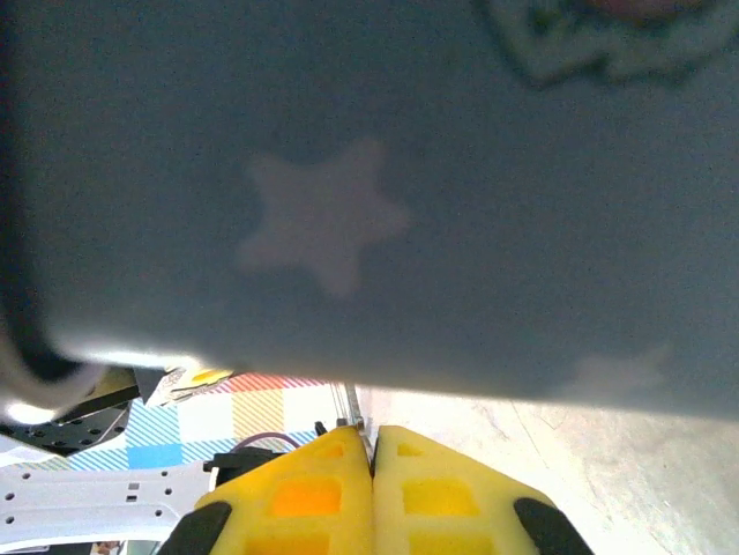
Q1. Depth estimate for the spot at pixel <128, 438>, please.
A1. 75.5 cm

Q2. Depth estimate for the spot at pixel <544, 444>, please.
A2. 12.6 cm

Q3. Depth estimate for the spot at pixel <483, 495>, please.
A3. 6.5 cm

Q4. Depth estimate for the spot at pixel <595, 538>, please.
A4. 10.6 cm

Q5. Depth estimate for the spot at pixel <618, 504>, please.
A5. 9.8 cm

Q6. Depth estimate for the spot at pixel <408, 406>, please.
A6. 26.5 cm

